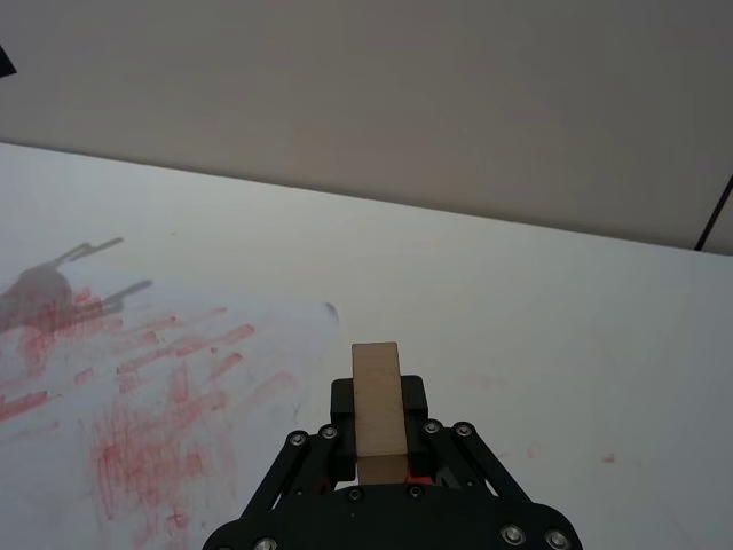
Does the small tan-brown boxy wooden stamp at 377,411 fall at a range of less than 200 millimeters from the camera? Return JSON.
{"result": true}
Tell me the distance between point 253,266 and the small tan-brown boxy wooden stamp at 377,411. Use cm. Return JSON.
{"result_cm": 26.1}
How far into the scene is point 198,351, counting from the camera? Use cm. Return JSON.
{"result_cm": 32.1}
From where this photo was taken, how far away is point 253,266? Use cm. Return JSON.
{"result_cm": 38.9}
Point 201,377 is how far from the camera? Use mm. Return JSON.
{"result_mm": 303}
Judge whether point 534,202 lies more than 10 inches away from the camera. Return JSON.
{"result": true}
